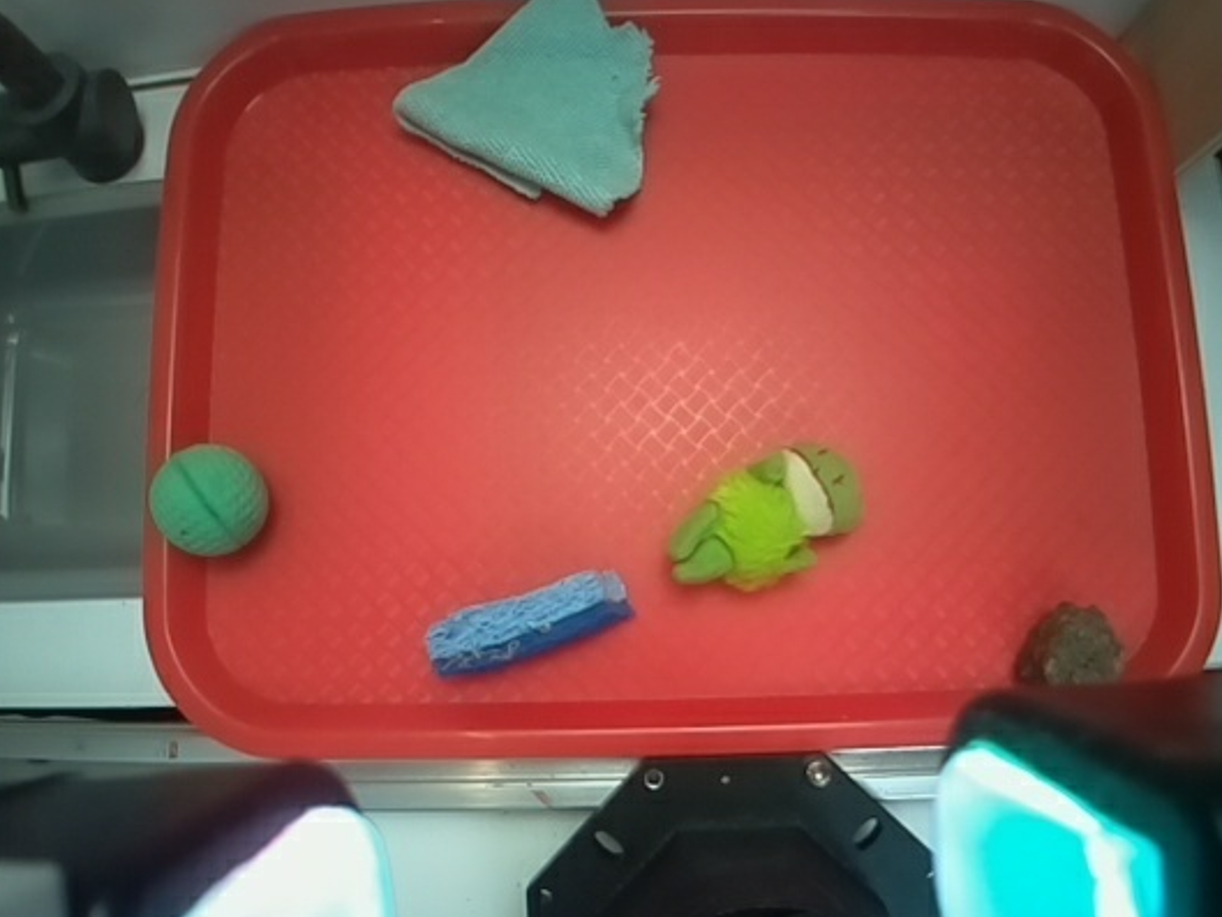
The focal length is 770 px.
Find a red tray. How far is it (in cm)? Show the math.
Pixel: (664, 250)
Edges: (152, 384), (1198, 366)
Apparent size = √((1198 - 152)² + (384 - 366)²) = 1046 px
True size ≈ 42.2 cm
Depth = focal length × true size / apparent size = 770 × 42.2 / 1046 = 31.1 cm
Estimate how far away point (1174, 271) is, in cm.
29.7
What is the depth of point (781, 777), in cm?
28.4
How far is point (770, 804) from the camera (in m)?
0.282
